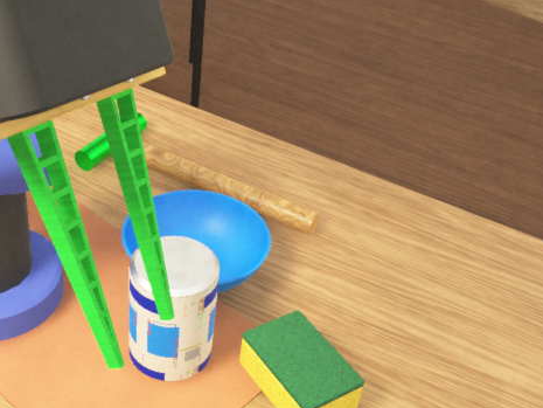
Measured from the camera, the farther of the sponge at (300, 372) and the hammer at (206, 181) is the hammer.
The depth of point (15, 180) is 0.626m.
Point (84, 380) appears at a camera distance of 0.674m.
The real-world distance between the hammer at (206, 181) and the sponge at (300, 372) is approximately 0.306m.
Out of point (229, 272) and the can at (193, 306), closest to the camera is the can at (193, 306).
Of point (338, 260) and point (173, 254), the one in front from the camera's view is point (173, 254).
